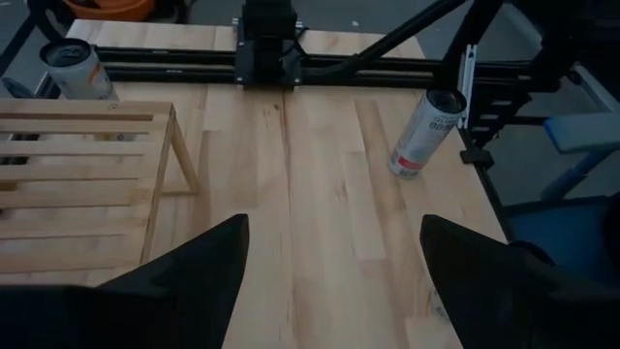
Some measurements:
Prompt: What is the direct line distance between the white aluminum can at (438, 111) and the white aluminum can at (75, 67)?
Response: roughly 447mm

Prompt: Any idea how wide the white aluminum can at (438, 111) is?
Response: roughly 52mm

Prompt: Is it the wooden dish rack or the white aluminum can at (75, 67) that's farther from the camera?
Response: the white aluminum can

